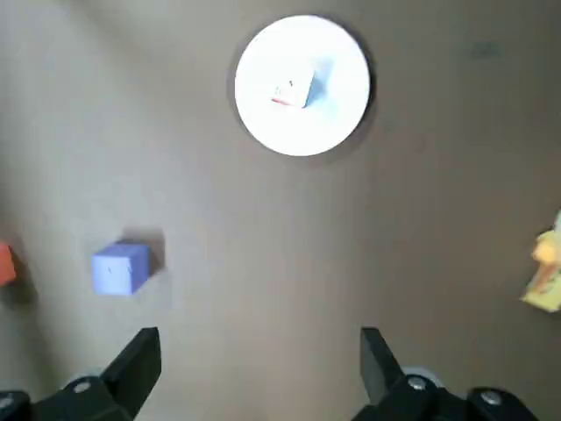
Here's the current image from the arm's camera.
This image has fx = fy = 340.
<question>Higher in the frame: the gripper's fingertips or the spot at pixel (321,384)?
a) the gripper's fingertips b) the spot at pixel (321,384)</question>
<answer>a</answer>
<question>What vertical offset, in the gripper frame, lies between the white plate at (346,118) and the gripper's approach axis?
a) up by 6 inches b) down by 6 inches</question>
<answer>a</answer>
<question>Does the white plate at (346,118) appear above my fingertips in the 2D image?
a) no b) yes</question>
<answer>b</answer>
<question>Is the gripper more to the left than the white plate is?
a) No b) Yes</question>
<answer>b</answer>
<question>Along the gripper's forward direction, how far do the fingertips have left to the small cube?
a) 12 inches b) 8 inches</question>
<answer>a</answer>
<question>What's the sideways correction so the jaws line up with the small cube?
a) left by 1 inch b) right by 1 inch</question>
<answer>b</answer>
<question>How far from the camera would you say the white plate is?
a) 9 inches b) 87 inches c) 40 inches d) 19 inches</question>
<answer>d</answer>
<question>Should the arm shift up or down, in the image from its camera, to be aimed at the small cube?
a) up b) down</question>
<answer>a</answer>
